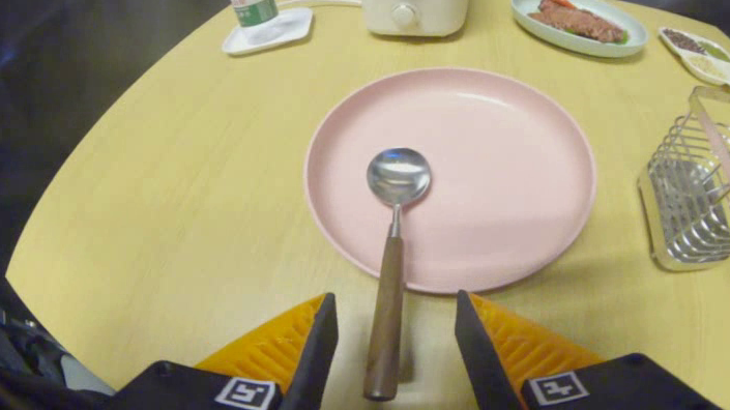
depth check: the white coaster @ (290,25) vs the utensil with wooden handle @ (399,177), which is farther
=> The white coaster.
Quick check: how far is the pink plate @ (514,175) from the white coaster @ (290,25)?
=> About 17.8 in.
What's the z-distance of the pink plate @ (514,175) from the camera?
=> About 9.5 in.
